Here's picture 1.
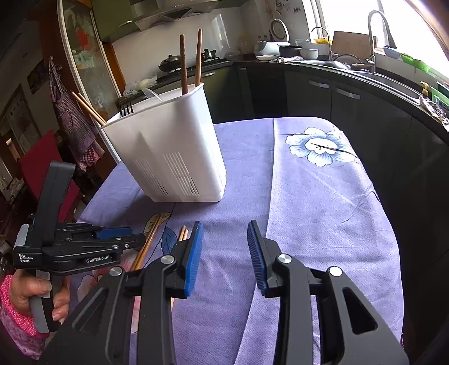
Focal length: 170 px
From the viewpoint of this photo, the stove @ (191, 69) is 153.6 centimetres away.
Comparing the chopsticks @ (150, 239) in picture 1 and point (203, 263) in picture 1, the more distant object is the chopsticks @ (150, 239) in picture 1.
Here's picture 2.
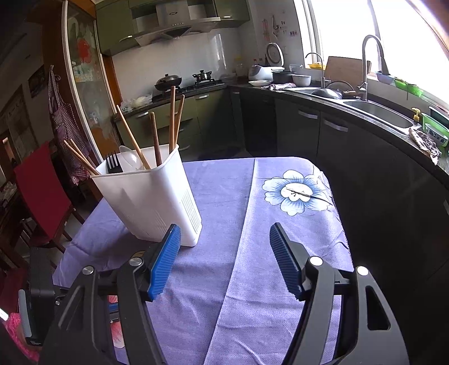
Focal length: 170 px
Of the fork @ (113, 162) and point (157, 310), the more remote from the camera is the fork @ (113, 162).
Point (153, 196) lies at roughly 19.7 centimetres from the camera.
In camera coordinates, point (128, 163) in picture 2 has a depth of 24.0 centimetres.
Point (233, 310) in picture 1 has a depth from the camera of 14.2 centimetres.
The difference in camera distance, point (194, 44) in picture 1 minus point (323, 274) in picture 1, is 154.9 centimetres.
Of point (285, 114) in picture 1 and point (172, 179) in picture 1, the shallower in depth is point (172, 179) in picture 1.
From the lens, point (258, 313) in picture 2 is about 17.0 centimetres away.
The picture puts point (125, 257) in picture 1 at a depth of 21.4 centimetres.
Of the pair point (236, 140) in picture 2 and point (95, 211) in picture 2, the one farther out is point (236, 140) in picture 2.
